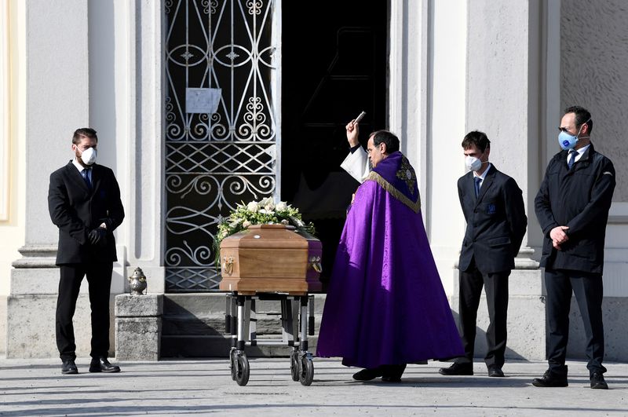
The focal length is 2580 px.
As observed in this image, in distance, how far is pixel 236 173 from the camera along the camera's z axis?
23.5 m

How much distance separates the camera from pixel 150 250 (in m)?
22.8

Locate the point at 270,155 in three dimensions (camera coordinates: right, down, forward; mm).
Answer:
(-398, -488, 23531)

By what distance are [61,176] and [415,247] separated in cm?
286

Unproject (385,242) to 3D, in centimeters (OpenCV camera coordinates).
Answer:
(51, 24, 1834)

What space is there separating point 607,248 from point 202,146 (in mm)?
3850

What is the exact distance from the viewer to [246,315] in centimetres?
1786

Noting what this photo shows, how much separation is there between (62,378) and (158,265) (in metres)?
4.18

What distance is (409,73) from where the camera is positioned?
23.2 m

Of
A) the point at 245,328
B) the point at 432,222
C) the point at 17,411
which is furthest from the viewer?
the point at 432,222

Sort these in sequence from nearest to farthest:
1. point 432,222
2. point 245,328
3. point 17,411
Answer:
point 17,411 < point 245,328 < point 432,222

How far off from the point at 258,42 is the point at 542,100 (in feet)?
8.99

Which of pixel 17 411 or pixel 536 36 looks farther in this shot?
pixel 536 36

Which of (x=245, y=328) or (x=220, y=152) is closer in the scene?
(x=245, y=328)

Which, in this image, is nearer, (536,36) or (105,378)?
(105,378)

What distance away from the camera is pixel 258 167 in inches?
926

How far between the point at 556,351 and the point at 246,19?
6680 millimetres

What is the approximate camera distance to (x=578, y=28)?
80.6ft

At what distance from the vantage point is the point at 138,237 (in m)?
22.8

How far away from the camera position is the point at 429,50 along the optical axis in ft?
76.1

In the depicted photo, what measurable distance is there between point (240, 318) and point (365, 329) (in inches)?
40.8

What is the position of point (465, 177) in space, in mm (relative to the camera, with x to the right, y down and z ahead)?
(1180, -245, 20109)

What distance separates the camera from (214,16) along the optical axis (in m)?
23.5
